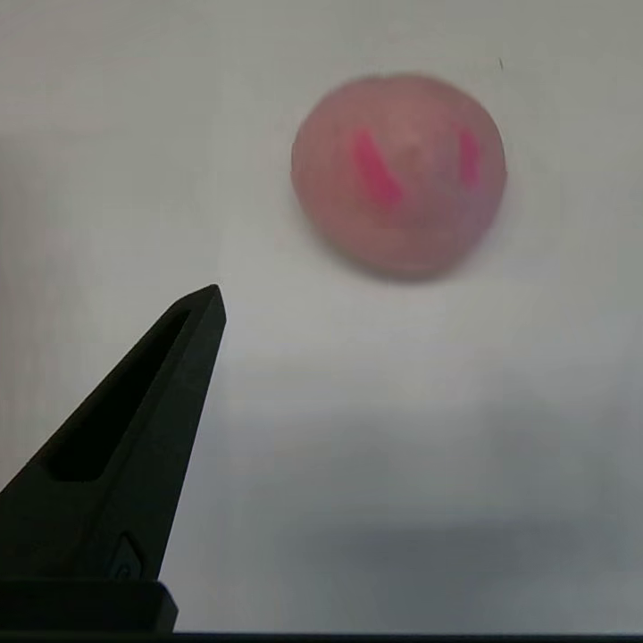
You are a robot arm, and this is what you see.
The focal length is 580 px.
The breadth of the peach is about 6.7 cm.
